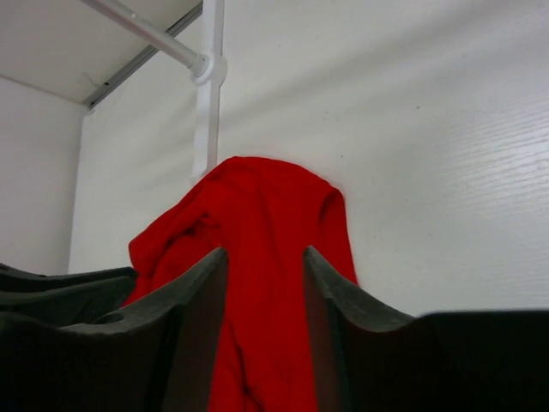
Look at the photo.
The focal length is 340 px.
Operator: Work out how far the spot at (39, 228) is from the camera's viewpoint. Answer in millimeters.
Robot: 795mm
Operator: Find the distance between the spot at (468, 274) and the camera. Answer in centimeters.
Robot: 26.8cm
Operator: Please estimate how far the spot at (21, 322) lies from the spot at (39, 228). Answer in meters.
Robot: 0.930m
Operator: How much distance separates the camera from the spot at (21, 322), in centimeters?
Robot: 3.5cm
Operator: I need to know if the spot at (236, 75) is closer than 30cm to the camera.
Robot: No
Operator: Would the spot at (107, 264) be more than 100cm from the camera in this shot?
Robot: No
